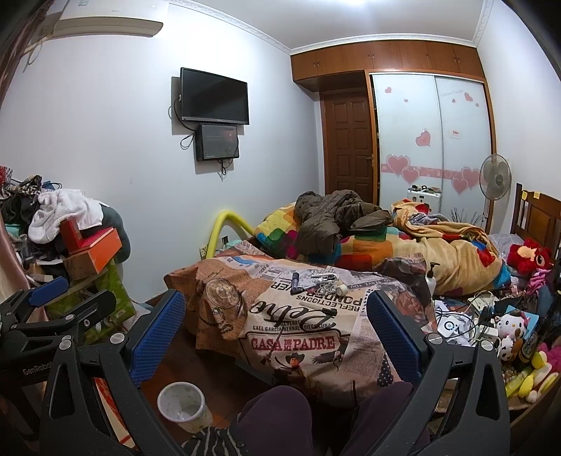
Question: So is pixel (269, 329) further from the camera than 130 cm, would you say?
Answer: no

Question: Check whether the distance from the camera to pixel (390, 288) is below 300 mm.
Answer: no

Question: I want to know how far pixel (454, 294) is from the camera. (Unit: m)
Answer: 0.644

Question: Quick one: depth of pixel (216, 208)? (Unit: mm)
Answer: 1744

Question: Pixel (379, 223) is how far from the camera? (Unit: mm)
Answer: 901

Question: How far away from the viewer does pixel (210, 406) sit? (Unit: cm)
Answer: 67.6

